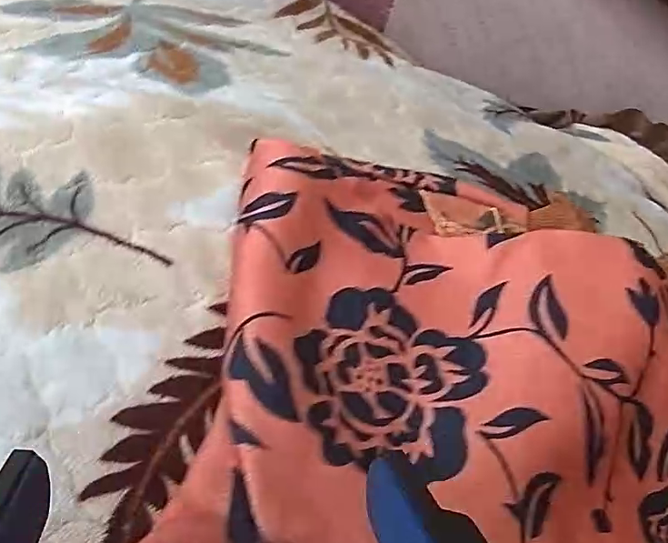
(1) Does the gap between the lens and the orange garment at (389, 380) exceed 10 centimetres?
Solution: Yes
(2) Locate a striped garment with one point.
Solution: Not in this picture
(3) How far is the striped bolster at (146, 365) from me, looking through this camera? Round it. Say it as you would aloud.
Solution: Not in view
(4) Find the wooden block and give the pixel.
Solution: Not in view
